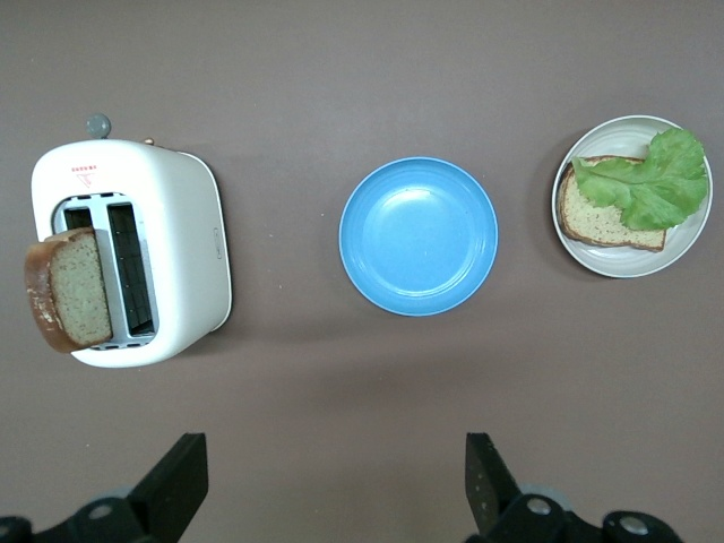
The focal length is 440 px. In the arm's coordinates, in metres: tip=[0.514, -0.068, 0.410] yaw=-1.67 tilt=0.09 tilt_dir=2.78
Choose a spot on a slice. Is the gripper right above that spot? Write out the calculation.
Slice: pixel (63, 276)
Spot straight below the gripper: (365, 268)
Error right in the image ~ -0.251 m
Error up in the image ~ 0.028 m
Image right, in the arm's axes = (cos(yaw), sin(yaw)) = (cos(-1.67), sin(-1.67)) = (-0.099, -0.995)
Image up, in the arm's axes = (-sin(yaw), cos(yaw)) = (0.995, -0.099)
Move = error right * image right + error up * image up = -0.251 * (-0.099, -0.995) + 0.028 * (0.995, -0.099) = (0.053, 0.247) m
New position = tip + move = (0.514, -0.068) + (0.053, 0.247) = (0.567, 0.179) m
Length of the move = sqrt(0.053**2 + 0.247**2) = 0.253 m
Lined up (within 0.02 m)? 0.253 >= 0.02, so no
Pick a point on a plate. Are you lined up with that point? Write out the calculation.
Plate: pixel (419, 226)
Spot straight below the gripper: (365, 268)
Error right in the image ~ 0.070 m
Error up in the image ~ 0.052 m
Image right, in the arm's axes = (cos(yaw), sin(yaw)) = (cos(-1.67), sin(-1.67)) = (-0.099, -0.995)
Image up, in the arm's axes = (-sin(yaw), cos(yaw)) = (0.995, -0.099)
Move = error right * image right + error up * image up = 0.070 * (-0.099, -0.995) + 0.052 * (0.995, -0.099) = (0.045, -0.075) m
New position = tip + move = (0.514, -0.068) + (0.045, -0.075) = (0.559, -0.143) m
Length of the move = sqrt(0.045**2 + (-0.075)**2) = 0.087 m
Lined up (within 0.02 m)? 0.087 >= 0.02, so no
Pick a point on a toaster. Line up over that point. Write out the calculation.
Toaster: pixel (149, 200)
Spot straight below the gripper: (365, 268)
Error right in the image ~ -0.198 m
Error up in the image ~ 0.091 m
Image right, in the arm's axes = (cos(yaw), sin(yaw)) = (cos(-1.67), sin(-1.67)) = (-0.099, -0.995)
Image up, in the arm's axes = (-sin(yaw), cos(yaw)) = (0.995, -0.099)
Move = error right * image right + error up * image up = -0.198 * (-0.099, -0.995) + 0.091 * (0.995, -0.099) = (0.110, 0.188) m
New position = tip + move = (0.514, -0.068) + (0.110, 0.188) = (0.624, 0.120) m
Length of the move = sqrt(0.110**2 + 0.188**2) = 0.218 m
Already lined up (within 0.02 m)? 0.218 >= 0.02, so no
